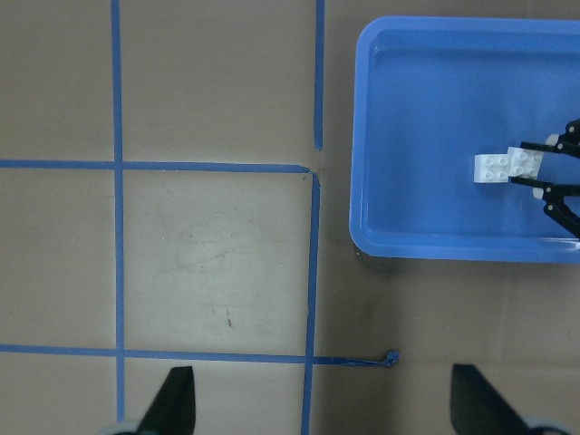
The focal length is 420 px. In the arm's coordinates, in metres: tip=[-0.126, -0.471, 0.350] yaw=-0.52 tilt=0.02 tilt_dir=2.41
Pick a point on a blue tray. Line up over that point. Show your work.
Blue tray: pixel (451, 90)
Going straight down, the gripper lands at: (307, 236)
Gap right in the picture ~ 0.171 m
Gap up in the picture ~ 0.173 m
Picture right, in the arm's axes = (cos(yaw), sin(yaw)) = (cos(-0.52), sin(-0.52)) = (0.868, -0.497)
Picture up, in the arm's axes = (-sin(yaw), cos(yaw)) = (0.497, 0.868)
Move = gap right * picture right + gap up * picture up = 0.171 * (0.868, -0.497) + 0.173 * (0.497, 0.868) = (0.234, 0.065) m
Goal = tip + move = (-0.126, -0.471) + (0.234, 0.065) = (0.108, -0.406) m
Length of the move = sqrt(0.234**2 + 0.065**2) = 0.243 m
Lined up to begin with (within 0.02 m)? 0.243 >= 0.02, so no
